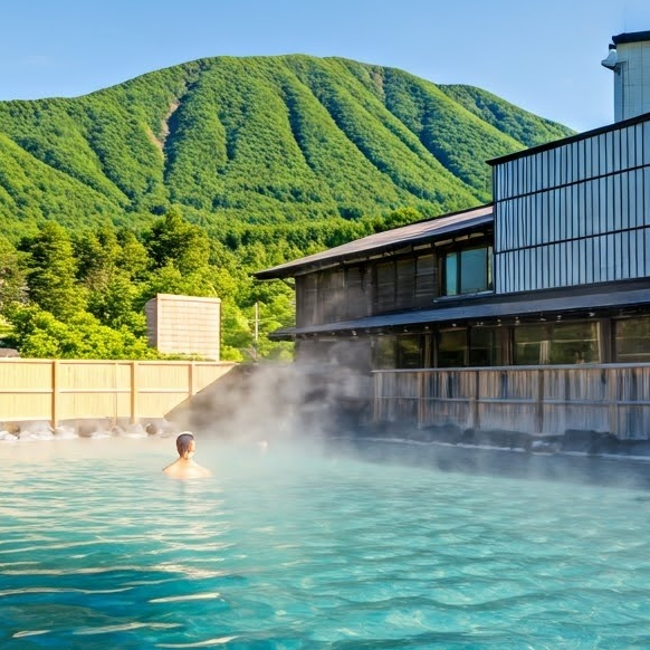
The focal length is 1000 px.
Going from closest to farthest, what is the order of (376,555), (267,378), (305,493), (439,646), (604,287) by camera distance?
(439,646) → (376,555) → (305,493) → (604,287) → (267,378)

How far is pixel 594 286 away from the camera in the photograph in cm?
2230

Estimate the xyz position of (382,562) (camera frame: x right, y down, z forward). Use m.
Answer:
(0.46, 1.94, 8.34)

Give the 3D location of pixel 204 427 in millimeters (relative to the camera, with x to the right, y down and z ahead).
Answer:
(-3047, 2587, 25299)

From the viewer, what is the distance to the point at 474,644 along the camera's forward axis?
5.87 metres

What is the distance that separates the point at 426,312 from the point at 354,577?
736 inches

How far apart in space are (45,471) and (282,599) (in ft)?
30.9

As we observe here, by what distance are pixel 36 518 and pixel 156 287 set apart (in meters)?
56.8

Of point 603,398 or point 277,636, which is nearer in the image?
point 277,636

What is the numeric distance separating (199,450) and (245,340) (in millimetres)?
37947

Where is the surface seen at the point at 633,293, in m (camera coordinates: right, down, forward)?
(6.12, -0.65, 20.62)

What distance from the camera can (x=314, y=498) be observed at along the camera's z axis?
12525 mm

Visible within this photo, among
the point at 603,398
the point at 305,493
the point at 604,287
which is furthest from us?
the point at 604,287

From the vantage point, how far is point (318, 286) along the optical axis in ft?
107

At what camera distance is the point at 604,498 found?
12.5 m

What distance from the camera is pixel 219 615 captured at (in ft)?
20.7

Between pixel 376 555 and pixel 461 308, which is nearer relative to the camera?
pixel 376 555

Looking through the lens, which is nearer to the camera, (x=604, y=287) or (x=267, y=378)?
(x=604, y=287)

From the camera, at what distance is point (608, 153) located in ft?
72.7

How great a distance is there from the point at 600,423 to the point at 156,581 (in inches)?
472

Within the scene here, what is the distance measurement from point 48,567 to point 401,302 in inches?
860

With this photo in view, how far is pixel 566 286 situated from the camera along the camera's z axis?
22.9 metres

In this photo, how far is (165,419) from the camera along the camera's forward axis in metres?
25.0
